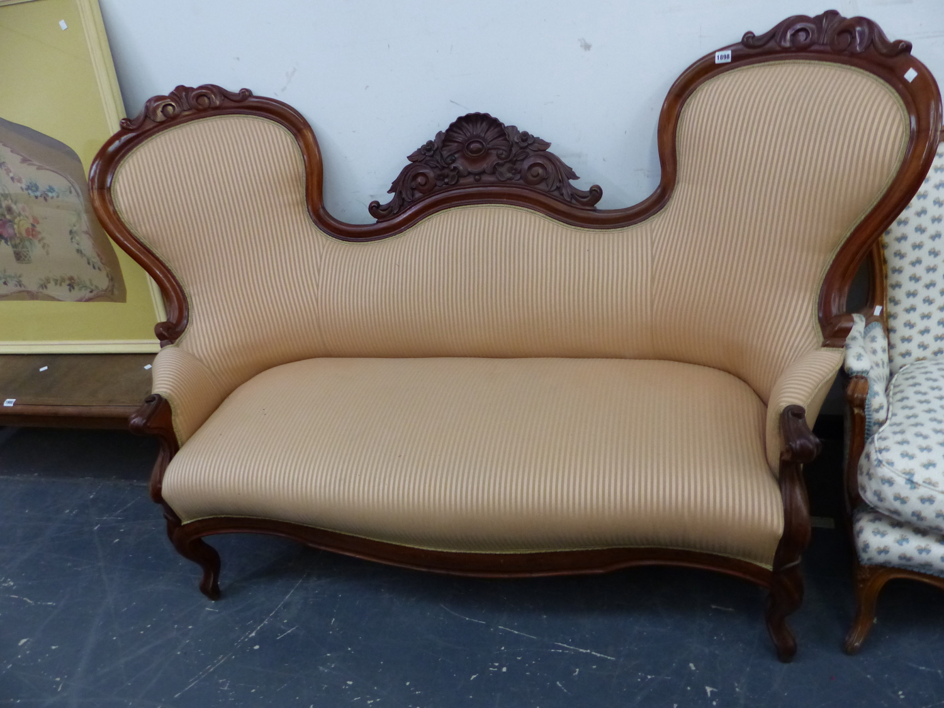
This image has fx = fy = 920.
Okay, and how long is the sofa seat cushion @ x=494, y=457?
127 cm.
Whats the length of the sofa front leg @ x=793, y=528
50 cm.
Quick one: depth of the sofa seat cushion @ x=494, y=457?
195 cm.
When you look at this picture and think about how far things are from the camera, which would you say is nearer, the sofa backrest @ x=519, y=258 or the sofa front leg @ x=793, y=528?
The sofa front leg.
